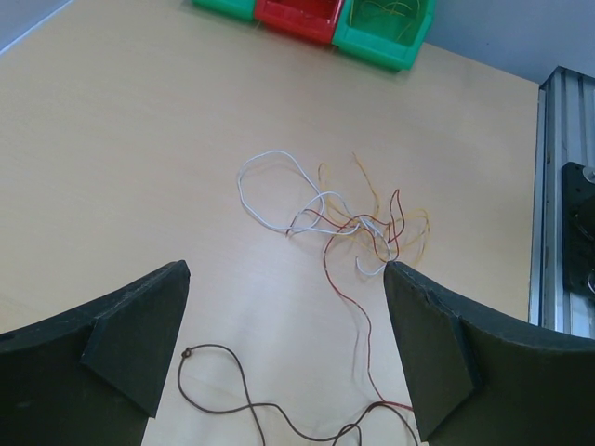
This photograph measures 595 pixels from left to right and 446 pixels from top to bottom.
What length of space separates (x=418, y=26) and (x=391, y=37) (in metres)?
0.057

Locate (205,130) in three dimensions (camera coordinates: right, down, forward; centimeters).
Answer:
(-11.5, -11.9, 44.4)

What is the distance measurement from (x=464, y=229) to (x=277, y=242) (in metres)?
0.222

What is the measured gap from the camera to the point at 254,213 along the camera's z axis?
395 millimetres

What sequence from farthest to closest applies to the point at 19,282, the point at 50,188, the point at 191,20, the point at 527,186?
the point at 191,20 > the point at 527,186 > the point at 50,188 > the point at 19,282

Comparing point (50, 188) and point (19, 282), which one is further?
point (50, 188)

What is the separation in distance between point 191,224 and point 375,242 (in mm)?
199

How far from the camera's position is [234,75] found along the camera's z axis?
496 millimetres

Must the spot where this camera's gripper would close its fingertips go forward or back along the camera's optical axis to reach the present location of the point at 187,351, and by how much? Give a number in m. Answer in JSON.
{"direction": "forward", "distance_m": 0.172}

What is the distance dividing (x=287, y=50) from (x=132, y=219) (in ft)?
1.111

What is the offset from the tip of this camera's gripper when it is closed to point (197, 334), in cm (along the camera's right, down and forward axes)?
(-8.8, 8.0, 18.1)

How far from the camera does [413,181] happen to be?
0.451 metres

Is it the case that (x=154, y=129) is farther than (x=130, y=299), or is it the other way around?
(x=154, y=129)

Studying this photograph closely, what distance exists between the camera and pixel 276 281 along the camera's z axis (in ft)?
1.199

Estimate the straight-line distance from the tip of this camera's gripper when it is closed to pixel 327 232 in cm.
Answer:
25.2

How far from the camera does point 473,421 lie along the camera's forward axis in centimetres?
7.6

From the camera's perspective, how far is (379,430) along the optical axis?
0.313m

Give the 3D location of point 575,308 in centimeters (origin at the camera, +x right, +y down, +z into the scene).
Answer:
(30.5, 8.8, 39.8)

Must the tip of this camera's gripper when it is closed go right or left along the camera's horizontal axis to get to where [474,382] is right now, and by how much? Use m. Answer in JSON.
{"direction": "right", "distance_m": 0.042}

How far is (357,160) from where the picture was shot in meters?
0.454

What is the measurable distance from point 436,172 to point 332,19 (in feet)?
0.851

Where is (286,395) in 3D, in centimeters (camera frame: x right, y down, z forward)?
(-1.2, 14.6, 31.6)

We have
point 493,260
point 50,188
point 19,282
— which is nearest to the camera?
point 19,282

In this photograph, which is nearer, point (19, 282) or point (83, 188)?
point (19, 282)

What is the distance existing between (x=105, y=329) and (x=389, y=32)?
0.624m

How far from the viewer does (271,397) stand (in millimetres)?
314

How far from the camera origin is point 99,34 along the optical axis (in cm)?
49.9
